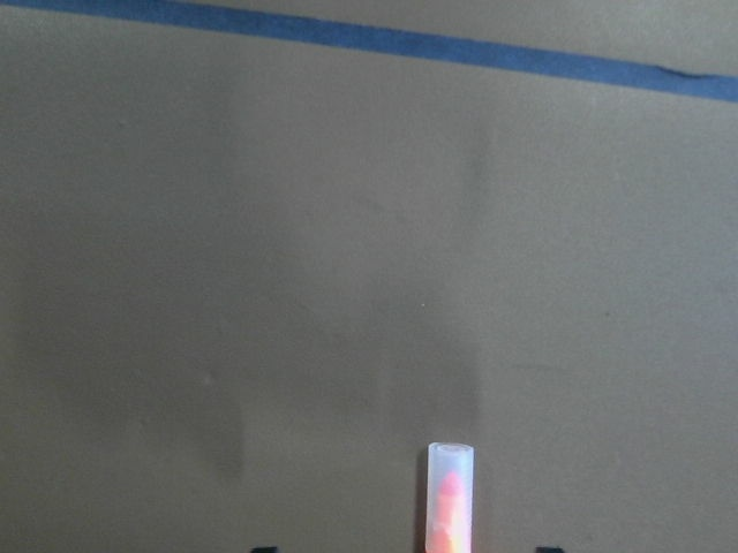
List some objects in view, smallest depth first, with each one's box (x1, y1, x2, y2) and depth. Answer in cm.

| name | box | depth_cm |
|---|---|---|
| translucent pink marker | [426, 442, 474, 553] | 18.5 |
| blue tape strip | [0, 0, 738, 103] | 20.4 |

